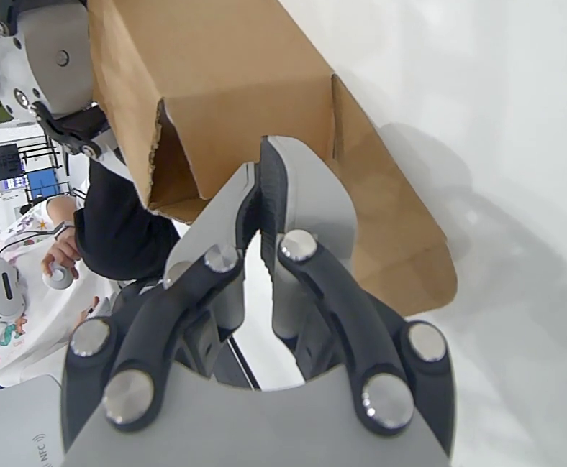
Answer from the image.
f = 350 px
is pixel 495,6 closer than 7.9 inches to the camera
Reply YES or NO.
YES
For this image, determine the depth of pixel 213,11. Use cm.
13 centimeters
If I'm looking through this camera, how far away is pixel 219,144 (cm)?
12 centimeters
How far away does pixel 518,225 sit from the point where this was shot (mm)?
109 millimeters
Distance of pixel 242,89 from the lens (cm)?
12 centimeters
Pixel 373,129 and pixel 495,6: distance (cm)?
6 centimeters
